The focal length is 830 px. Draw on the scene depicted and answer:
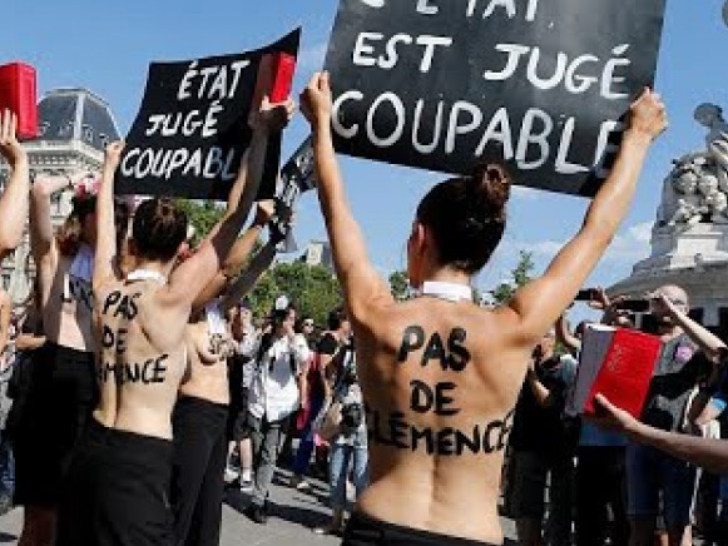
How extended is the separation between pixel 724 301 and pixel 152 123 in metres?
17.7

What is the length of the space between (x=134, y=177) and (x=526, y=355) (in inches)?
106

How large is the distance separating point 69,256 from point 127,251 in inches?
45.9

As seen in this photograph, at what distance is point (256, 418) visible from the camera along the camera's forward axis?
9.54 m

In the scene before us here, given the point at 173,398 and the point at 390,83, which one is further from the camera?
the point at 173,398

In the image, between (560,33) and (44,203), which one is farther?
(44,203)

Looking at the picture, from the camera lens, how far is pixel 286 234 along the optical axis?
3.78 metres

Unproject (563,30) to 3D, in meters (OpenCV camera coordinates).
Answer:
(0.71, -0.87, 3.02)

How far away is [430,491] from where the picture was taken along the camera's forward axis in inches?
84.7

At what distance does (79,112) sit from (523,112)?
81.0 m

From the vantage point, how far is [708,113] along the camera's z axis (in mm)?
23610

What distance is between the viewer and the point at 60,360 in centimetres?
482

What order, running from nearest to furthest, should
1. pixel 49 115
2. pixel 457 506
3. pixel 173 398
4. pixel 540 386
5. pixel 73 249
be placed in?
pixel 457 506
pixel 173 398
pixel 73 249
pixel 540 386
pixel 49 115

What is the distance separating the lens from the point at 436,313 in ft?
7.38

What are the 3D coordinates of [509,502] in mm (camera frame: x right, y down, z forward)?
(1544, 2444, 8770)

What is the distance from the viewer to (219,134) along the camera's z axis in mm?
4031

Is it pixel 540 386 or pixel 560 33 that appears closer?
pixel 560 33

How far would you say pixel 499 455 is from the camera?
2.21 metres

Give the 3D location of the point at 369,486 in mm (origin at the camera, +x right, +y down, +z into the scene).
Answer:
(13, 578, 2230)

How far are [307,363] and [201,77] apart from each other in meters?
7.95

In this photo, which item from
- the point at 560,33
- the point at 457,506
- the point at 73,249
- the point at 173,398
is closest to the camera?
the point at 457,506

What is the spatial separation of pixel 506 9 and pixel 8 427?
4.87 meters

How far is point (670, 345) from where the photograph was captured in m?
6.23
